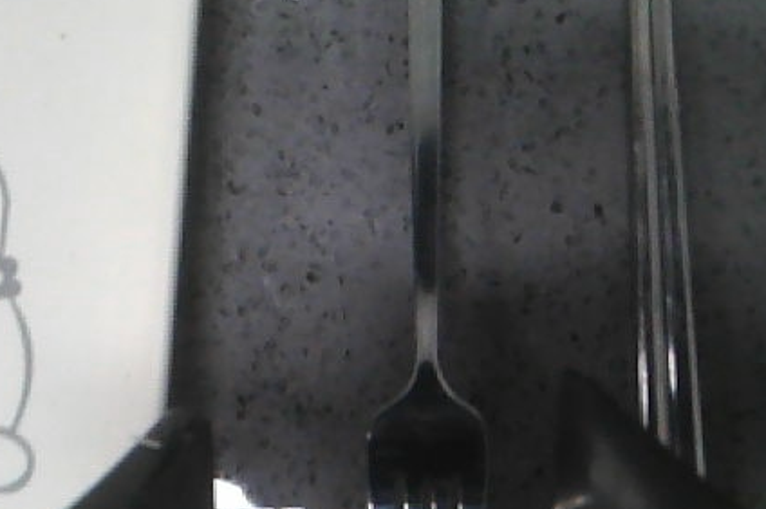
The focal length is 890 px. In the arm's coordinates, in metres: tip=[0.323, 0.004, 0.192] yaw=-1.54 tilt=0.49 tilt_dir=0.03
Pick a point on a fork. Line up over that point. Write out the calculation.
Fork: pixel (425, 437)
Where the gripper would land: (394, 423)
Offset right in the image ≈ 0.006 m
Offset up in the image ≈ -0.003 m
Image right, in the arm's axes = (cos(yaw), sin(yaw)) = (cos(-1.54), sin(-1.54)) = (0.031, -1.000)
Image up, in the arm's axes = (-sin(yaw), cos(yaw)) = (1.000, 0.031)
Move = offset right · image right + offset up · image up = 0.006 · (0.031, -1.000) + (-0.003) · (1.000, 0.031) = (-0.003, -0.006) m
New position = tip + move = (0.323, 0.004) + (-0.003, -0.006) = (0.320, -0.002) m
Distance to move = √((-0.003)² + (-0.006)²) = 0.007 m
Lined up already (within 0.02 m)? 0.007 < 0.02, so yes
